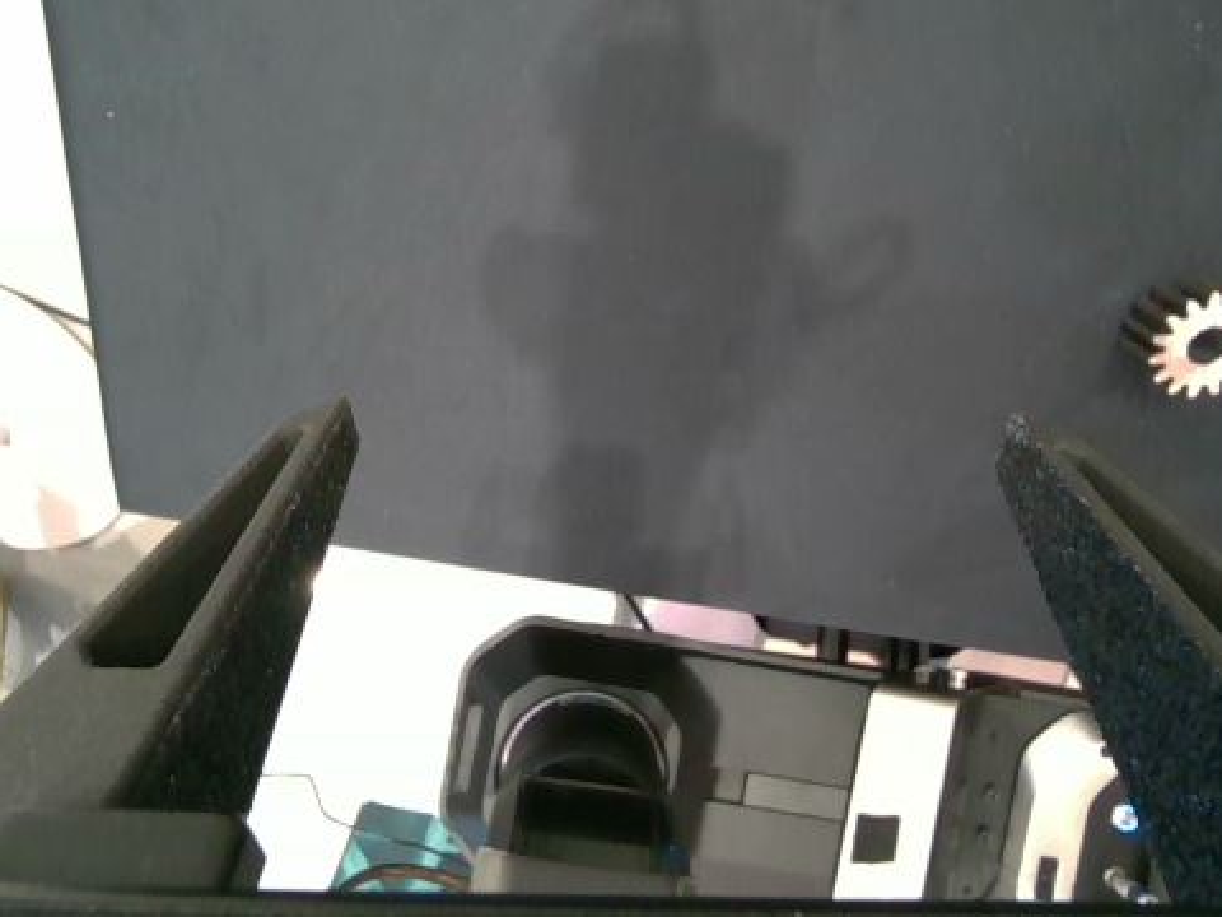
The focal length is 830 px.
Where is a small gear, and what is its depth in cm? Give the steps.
Location: (1195, 332)
Edges: (1188, 395), (1200, 289)
Apparent size = sqrt((1200 - 1188)^2 + (395 - 289)^2) = 107 px
Real size: about 4.1 cm
Distance = focal length * real size / apparent size = 830 * 4.1 / 107 = 31.8 cm
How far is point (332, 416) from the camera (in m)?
0.118
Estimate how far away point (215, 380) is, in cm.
36.6
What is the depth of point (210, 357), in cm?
36.2
